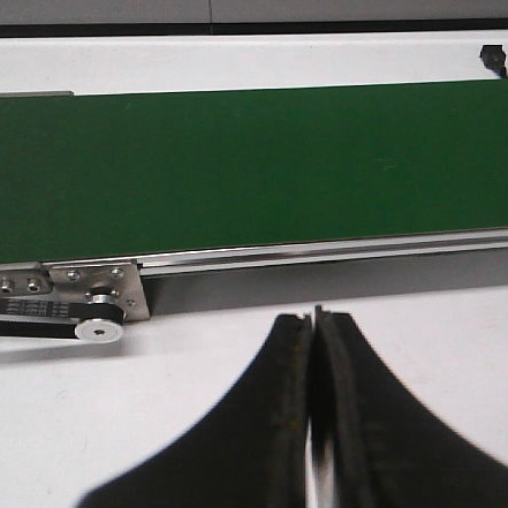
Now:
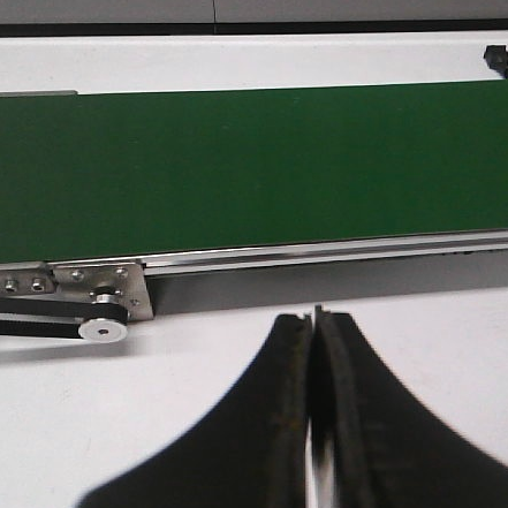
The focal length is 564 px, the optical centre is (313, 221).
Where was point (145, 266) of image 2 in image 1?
[141, 266]
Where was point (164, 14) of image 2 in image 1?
[160, 14]
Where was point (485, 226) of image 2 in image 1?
[481, 225]
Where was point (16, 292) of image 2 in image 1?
[12, 292]
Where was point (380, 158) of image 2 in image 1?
[376, 158]
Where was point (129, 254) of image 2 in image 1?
[126, 254]
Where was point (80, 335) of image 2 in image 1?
[76, 336]
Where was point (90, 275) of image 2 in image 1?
[86, 276]
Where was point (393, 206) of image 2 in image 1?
[389, 206]
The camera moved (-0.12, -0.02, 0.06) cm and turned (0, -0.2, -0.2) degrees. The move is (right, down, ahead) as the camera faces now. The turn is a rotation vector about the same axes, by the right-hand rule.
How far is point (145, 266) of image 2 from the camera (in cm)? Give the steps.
Match in image 1: (141, 266)
Lens distortion: small
With the camera's turn undone = (141, 266) rotated by (0, 0.2, 0.2) degrees = (143, 265)
Shift in x = 143 − 145 = -2 px, too small to triangulate
Depth ≈ 34.1 cm
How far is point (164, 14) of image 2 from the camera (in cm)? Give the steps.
Match in image 1: (160, 14)
Lens distortion: small
With the camera's turn undone = (160, 14) rotated by (0, 0.2, 0.2) degrees = (163, 14)
Shift in x = 163 − 164 = -1 px, too small to triangulate
Depth ≈ 58.2 cm
